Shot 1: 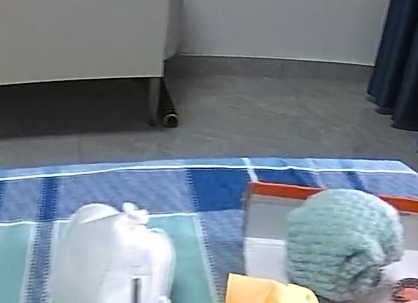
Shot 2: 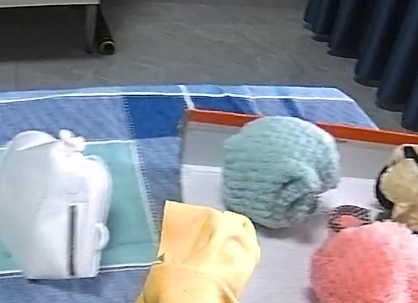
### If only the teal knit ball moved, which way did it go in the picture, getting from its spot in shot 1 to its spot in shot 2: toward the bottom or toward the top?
toward the top

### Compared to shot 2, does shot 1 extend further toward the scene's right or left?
left

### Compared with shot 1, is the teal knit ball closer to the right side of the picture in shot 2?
no

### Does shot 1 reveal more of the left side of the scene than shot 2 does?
yes

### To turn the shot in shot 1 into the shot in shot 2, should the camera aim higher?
no

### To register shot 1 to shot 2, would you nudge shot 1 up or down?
up

